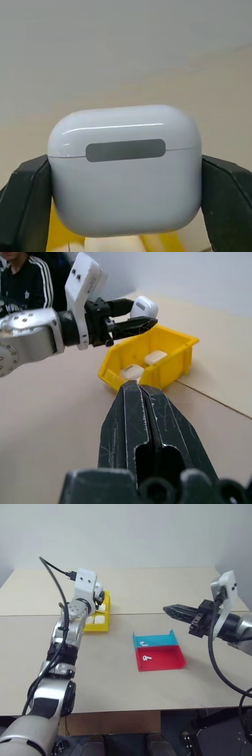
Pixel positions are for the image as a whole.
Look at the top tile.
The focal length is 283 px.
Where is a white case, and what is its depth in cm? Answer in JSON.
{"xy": [124, 168], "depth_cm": 8.8}
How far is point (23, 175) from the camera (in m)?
0.080
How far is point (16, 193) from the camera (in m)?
0.072
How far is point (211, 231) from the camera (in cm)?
8.5
